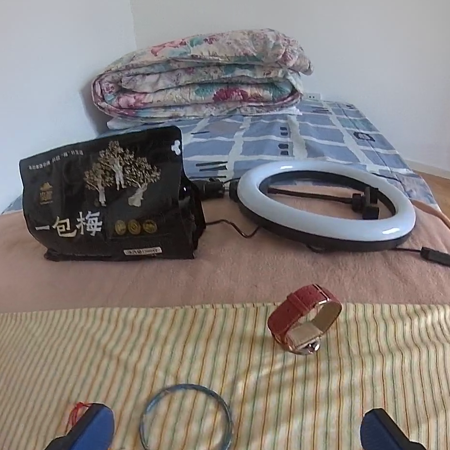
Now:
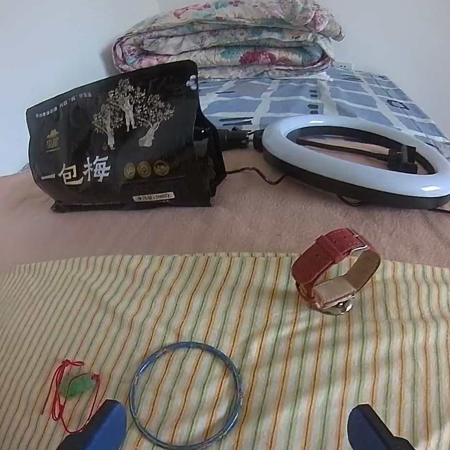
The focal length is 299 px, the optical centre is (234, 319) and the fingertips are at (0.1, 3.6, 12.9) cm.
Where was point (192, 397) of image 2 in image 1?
[193, 429]
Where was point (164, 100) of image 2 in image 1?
[151, 163]
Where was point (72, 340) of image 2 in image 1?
[81, 383]
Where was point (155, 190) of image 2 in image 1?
[144, 245]
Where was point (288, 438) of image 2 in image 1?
out of view
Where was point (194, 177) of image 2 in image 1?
[179, 234]
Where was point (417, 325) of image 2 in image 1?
[375, 358]
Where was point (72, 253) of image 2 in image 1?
[71, 303]
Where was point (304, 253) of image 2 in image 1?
[277, 308]
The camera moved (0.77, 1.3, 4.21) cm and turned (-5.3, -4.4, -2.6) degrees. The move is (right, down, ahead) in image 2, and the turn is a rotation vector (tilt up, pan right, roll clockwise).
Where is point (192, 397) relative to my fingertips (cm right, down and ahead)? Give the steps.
In image 1: (193, 429)
Lens distortion: too large to triangulate
Depth by eye ~ 17.2 cm
Right of the camera = (x - centre x) * depth / focal length = (192 - 234) * 17.2 / 299 = -2.4 cm
Down from the camera = (y - centre y) * depth / focal length = (397 - 319) * 17.2 / 299 = 4.5 cm
From the fingertips = (right, down, depth) - fingertips = (-2.4, 4.5, 17.2) - (0.1, 3.6, 12.9) = (-2.5, 0.9, 4.3) cm
Between the fingers? no
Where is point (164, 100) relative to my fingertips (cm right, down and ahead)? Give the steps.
In image 1: (151, 163)
Lens distortion: too large to triangulate
Depth by eye ~ 21.2 cm
Right of the camera ~ -6.4 cm
Down from the camera ~ -19.9 cm
From the fingertips = (right, down, depth) - fingertips = (-6.4, -19.9, 21.2) - (0.1, 3.6, 12.9) = (-6.5, -23.5, 8.3) cm
Between the fingers? no
